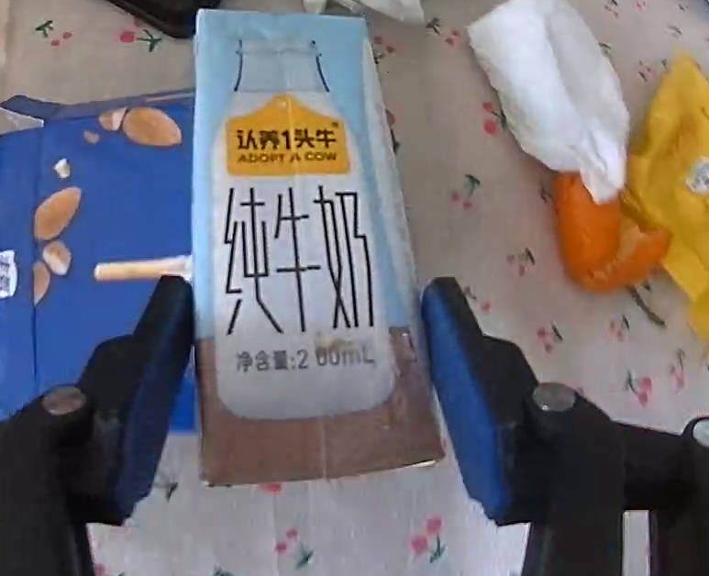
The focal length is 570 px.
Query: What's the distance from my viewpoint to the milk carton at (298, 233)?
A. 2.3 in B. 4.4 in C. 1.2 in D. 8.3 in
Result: B
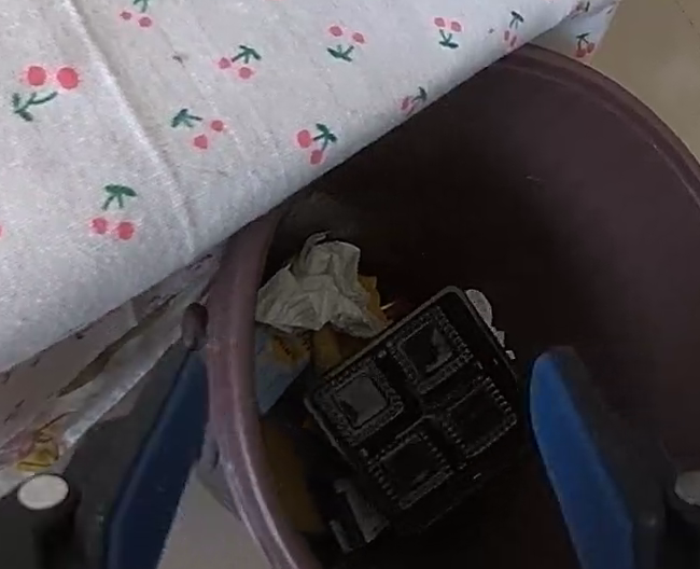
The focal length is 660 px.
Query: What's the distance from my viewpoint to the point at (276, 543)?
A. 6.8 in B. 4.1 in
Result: A
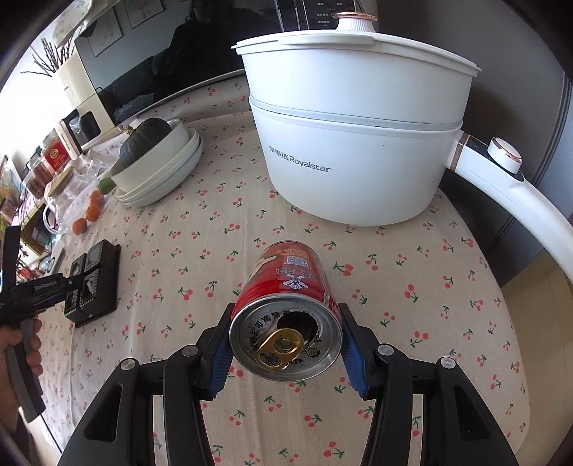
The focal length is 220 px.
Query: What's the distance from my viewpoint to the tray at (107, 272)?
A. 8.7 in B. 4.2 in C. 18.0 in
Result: A
